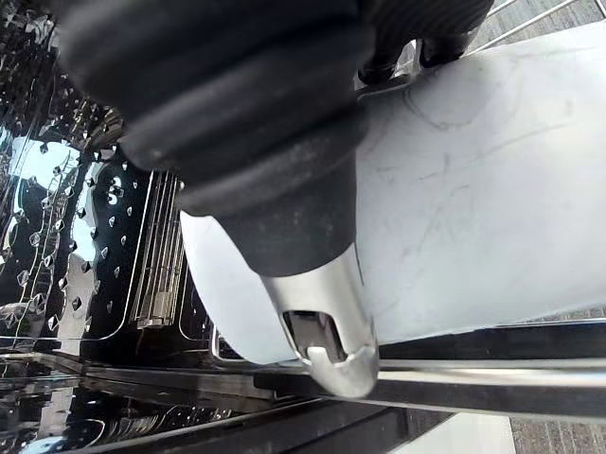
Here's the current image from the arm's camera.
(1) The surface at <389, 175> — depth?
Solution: About 8.7 centimeters.
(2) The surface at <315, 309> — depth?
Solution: About 7.2 centimeters.
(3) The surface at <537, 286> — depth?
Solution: About 8.2 centimeters.
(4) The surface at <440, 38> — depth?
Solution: About 9.2 centimeters.
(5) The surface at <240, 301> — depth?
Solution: About 9.5 centimeters.
